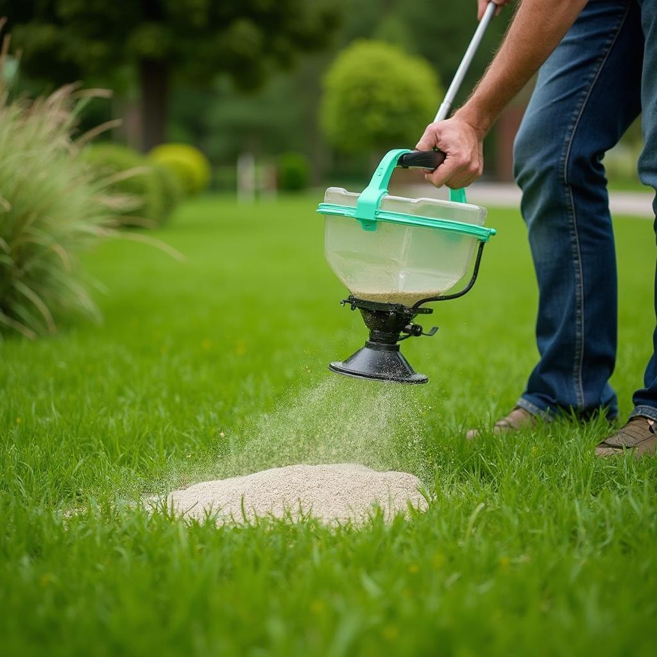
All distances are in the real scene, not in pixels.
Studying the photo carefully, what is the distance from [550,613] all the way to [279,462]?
45.6 inches

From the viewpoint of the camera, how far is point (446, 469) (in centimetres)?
223

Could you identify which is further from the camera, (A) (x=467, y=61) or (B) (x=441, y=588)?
(A) (x=467, y=61)

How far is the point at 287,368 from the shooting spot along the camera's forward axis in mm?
3582

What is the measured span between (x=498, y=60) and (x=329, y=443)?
1.22 m

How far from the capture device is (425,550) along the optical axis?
5.34 feet

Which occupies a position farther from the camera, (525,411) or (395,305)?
(525,411)

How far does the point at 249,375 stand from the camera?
339 cm

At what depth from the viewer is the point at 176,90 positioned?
1686 inches

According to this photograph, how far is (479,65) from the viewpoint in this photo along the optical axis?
1564 inches

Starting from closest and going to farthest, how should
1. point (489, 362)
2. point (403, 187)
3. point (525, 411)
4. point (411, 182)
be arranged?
point (525, 411)
point (489, 362)
point (403, 187)
point (411, 182)

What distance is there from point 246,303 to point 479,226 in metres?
4.01

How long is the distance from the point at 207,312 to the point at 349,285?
11.1 ft

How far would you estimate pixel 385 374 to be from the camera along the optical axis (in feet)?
6.51

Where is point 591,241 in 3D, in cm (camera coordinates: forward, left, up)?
(257, -87, 29)

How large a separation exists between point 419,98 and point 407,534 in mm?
32421

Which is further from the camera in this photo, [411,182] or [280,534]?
[411,182]

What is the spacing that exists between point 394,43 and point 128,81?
2089cm

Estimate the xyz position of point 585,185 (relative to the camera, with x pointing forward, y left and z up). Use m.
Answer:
(2.51, -0.83, 0.46)

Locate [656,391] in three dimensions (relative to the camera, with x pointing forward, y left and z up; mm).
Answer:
(2299, -969, -187)

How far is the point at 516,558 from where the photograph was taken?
162 cm

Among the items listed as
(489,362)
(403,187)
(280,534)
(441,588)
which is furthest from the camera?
(403,187)

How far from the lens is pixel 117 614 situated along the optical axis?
1.32 metres
